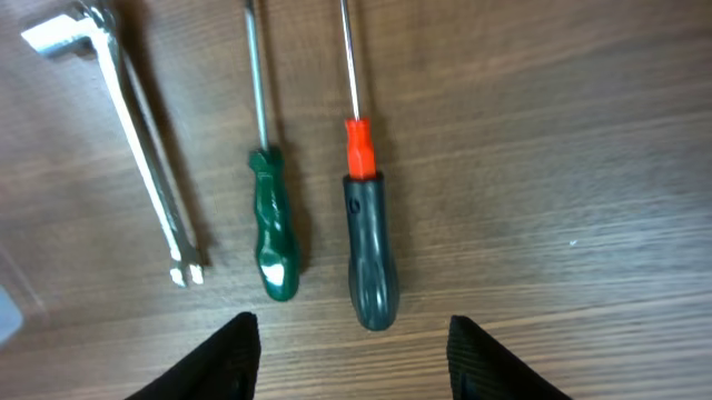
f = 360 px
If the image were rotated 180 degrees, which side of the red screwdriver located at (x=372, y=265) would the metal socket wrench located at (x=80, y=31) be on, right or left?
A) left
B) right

B

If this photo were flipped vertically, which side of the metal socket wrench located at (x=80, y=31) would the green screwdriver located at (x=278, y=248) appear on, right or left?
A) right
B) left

A

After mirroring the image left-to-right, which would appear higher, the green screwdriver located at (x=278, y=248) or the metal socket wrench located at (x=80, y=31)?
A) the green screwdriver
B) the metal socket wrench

B

